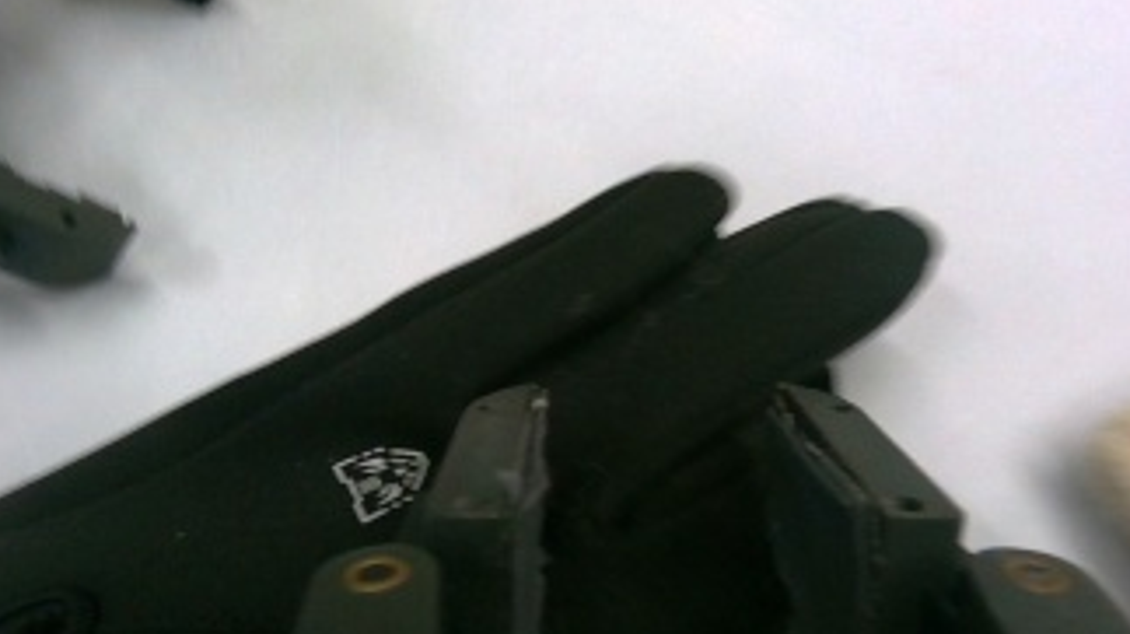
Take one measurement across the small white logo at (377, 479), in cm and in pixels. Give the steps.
True size ~ 1.4 cm
Edges: (351, 493), (426, 455)
Size in pixels = sqrt((426 - 351)**2 + (493 - 455)**2) = 84 px
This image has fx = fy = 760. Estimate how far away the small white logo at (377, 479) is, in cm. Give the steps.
Depth = focal length * true size / size in pixels = 760 * 1.4 / 84 = 12.7 cm
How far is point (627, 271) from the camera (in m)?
0.151
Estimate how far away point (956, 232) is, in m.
0.171
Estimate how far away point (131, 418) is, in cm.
14.9
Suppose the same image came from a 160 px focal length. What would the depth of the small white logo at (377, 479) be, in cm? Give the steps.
Depth = focal length * true size / size in pixels = 160 * 1.4 / 84 = 2.7 cm
